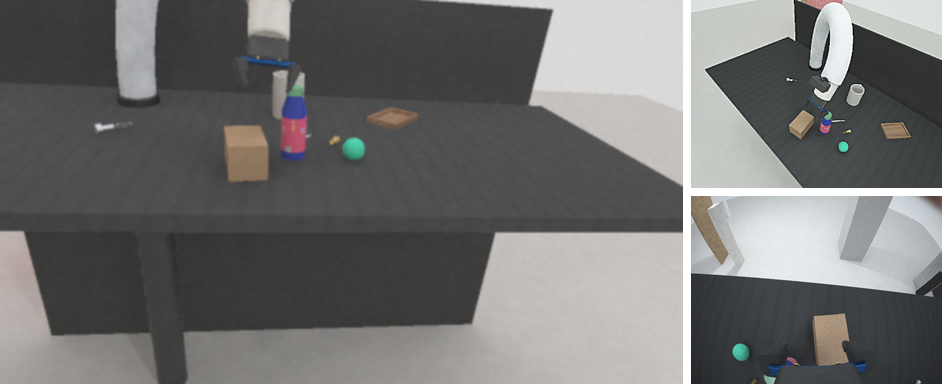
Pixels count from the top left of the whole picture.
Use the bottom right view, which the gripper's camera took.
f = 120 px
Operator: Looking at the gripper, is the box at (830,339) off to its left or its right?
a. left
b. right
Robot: b.
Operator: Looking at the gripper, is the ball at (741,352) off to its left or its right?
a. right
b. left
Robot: b.
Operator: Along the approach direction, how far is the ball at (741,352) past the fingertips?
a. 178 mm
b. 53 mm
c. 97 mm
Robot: b.
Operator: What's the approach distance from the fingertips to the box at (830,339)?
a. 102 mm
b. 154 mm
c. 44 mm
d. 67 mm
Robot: d.
